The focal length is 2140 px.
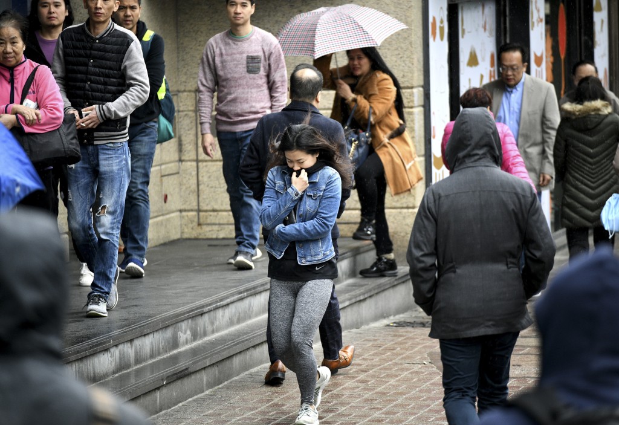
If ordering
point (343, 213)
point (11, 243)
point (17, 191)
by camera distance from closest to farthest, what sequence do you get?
point (11, 243)
point (17, 191)
point (343, 213)

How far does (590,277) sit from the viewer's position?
13.5 ft

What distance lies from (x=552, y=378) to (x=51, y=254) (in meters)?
0.99

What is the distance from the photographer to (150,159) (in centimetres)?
1593

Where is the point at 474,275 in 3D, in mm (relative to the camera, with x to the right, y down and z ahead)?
(725, 276, 9398)

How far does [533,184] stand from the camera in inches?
707

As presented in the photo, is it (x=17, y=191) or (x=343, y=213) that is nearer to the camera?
(x=17, y=191)

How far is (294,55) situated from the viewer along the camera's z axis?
16.7m

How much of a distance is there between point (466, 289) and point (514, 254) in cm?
31

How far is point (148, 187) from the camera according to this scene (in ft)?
57.8

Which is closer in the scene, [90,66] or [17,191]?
[17,191]

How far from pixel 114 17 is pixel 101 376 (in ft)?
15.4

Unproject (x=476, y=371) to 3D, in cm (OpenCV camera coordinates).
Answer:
(73, 70, 945)

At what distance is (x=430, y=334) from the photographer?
9742 mm

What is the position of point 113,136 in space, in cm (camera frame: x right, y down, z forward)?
(-120, -46, 1317)

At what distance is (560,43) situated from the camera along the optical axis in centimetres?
2820

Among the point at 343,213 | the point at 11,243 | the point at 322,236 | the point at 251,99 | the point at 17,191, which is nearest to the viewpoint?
the point at 11,243

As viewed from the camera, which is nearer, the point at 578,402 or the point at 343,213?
the point at 578,402

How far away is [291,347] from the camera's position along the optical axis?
11.3 m

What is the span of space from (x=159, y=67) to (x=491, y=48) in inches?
335

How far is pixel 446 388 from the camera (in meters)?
9.41

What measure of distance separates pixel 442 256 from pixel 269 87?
7191 mm

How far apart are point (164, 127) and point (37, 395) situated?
12634 mm
